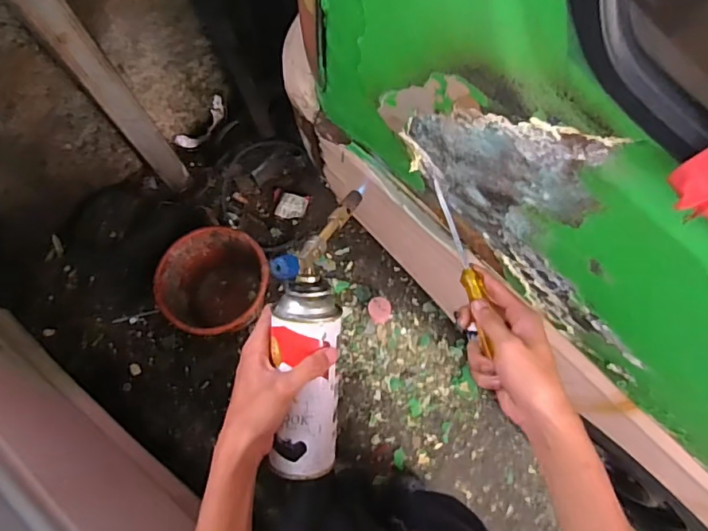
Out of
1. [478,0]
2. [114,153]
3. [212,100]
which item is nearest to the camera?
[478,0]

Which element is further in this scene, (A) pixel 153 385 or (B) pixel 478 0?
(A) pixel 153 385

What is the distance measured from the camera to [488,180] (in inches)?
19.93

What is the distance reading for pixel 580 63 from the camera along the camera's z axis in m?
0.347

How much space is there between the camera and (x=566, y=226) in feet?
1.547

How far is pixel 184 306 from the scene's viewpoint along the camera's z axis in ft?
4.656

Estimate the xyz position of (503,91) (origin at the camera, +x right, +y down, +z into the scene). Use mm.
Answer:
(112, -130, 399)

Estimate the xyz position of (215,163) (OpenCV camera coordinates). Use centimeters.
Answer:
(-40.3, -29.8, 155.5)

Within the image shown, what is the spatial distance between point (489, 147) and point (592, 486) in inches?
11.47

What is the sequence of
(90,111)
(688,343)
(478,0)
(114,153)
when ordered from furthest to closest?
(114,153) > (90,111) > (688,343) > (478,0)

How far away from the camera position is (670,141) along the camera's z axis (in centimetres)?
33.1

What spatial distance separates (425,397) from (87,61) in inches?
42.91

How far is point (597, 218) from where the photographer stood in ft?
1.430

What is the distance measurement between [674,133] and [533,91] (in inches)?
3.96

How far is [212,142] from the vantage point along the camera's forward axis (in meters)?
1.587

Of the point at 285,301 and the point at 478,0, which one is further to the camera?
the point at 285,301

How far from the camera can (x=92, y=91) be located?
110.2 cm

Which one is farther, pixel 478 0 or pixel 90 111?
pixel 90 111

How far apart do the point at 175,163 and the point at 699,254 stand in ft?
4.287

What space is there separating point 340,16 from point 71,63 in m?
0.759

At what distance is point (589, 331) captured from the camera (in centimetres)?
58.8

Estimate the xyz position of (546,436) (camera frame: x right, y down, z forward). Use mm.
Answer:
(161, 143, 445)

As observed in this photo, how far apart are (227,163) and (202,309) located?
41.4cm
